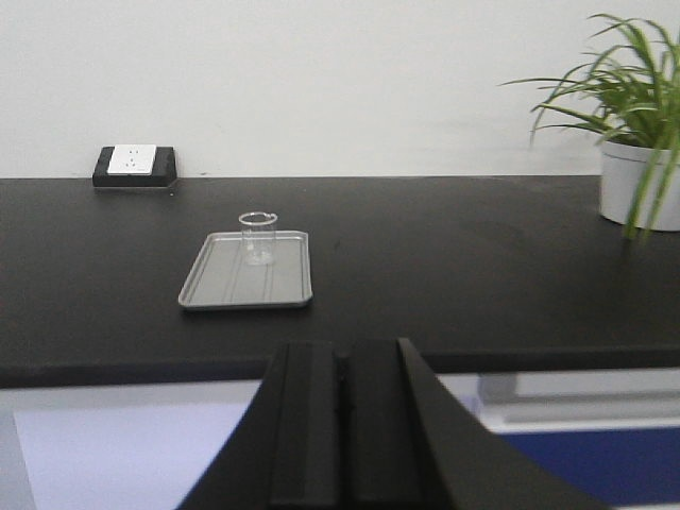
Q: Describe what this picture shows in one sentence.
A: A gripper faces a dark tabletop that holds a clear glass on a flat tray, a small box with outlets, and a potted plant, with a plain wall behind.
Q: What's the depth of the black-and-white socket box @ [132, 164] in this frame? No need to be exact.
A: 1.09 m.
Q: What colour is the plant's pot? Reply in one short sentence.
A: The pot is white.
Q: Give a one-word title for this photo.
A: Tabletop
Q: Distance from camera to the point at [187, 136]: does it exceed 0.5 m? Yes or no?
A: Yes.
